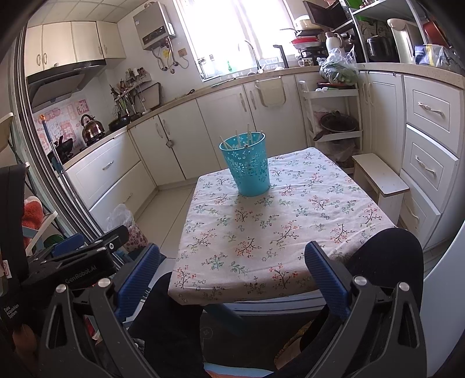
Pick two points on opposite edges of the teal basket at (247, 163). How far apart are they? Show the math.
True size: about 10.5 cm
Opposite edges: (229, 168), (267, 161)
Size in pixels = sqrt((267 - 229)^2 + (168 - 161)^2) = 39 px
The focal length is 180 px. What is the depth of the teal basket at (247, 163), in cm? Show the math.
Distance from the camera = focal length * true size / size in pixels = 180 * 10.5 / 39 = 48.5 cm
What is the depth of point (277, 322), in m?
0.534
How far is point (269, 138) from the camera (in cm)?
129.0
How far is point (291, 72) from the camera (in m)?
0.963
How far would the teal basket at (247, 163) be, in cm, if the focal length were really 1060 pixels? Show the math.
Distance from the camera = focal length * true size / size in pixels = 1060 * 10.5 / 39 = 285.4 cm
